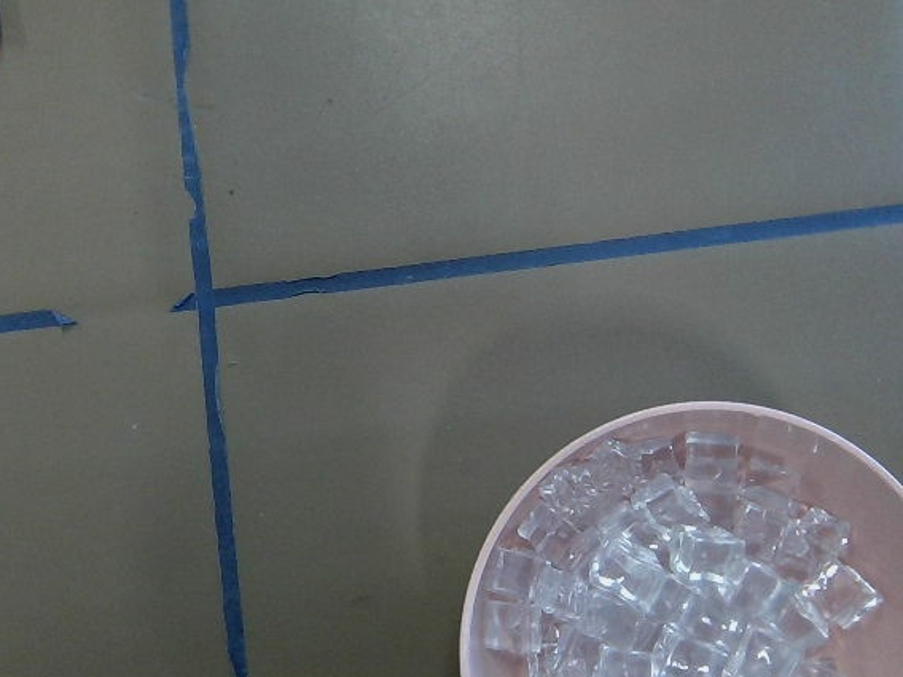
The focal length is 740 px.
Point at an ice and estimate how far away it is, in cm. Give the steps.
Pixel: (844, 596)
Edges: (822, 615), (861, 575)
Size in pixels = sqrt((861 - 822)^2 + (615 - 575)^2) = 56 px
Physical size: about 2.5 cm
Depth = focal length * physical size / size in pixels = 740 * 2.5 / 56 = 33.0 cm
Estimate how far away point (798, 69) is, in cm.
39.9
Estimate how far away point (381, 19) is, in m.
0.41
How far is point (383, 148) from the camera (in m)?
0.41
